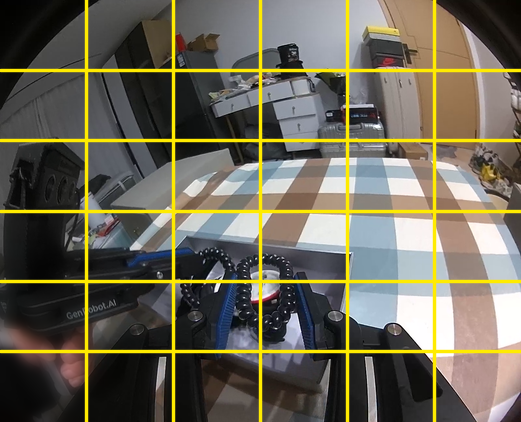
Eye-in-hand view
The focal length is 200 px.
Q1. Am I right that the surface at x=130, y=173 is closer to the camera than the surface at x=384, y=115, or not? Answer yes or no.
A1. No.

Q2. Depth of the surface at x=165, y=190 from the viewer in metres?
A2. 0.47

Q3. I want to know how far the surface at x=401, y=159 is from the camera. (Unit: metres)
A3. 0.37

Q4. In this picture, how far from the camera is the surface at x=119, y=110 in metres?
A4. 2.06

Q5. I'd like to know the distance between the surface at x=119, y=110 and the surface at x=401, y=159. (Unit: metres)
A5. 3.45

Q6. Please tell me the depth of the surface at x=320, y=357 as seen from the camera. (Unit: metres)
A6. 0.06

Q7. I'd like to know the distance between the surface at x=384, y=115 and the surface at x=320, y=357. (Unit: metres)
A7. 1.65

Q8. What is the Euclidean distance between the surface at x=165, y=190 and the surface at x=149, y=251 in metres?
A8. 0.19

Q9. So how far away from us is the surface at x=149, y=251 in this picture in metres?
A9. 0.34

